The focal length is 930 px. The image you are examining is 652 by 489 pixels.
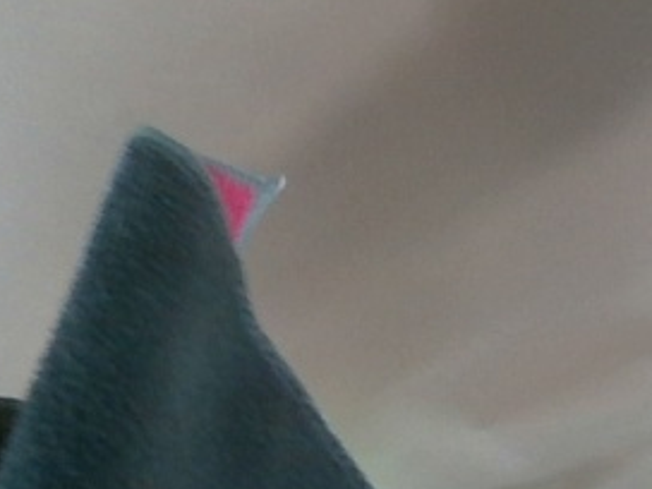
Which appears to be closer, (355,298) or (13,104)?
(13,104)

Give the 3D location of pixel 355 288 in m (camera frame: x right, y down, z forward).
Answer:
(0.024, 0.033, 0.710)

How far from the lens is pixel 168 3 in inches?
22.08

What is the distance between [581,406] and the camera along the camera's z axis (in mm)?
762

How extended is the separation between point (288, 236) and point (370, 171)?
9.2 centimetres

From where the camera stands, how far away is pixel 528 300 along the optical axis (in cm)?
68.3

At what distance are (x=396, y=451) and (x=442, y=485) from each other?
0.065 m

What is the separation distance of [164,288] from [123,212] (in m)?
0.020

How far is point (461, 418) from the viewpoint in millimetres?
802

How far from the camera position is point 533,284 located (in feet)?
2.198

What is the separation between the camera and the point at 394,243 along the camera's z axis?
66.7 centimetres

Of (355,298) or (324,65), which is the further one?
(355,298)

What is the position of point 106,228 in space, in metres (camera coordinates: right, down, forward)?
(-0.048, -0.004, 0.214)

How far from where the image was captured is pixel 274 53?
0.571 meters

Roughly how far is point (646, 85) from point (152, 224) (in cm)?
40.0

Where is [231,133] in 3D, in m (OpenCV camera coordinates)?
(-0.061, -0.074, 0.624)

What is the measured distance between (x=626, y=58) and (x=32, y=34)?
36.7cm

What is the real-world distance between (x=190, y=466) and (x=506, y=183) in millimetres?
428

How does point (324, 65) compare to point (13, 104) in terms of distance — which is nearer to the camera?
point (324, 65)

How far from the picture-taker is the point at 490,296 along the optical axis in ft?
2.253

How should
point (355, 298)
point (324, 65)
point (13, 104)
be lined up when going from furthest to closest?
point (355, 298) > point (13, 104) > point (324, 65)

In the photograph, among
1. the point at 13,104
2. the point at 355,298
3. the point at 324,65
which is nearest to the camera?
the point at 324,65

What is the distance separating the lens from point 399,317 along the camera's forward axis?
2.375 feet
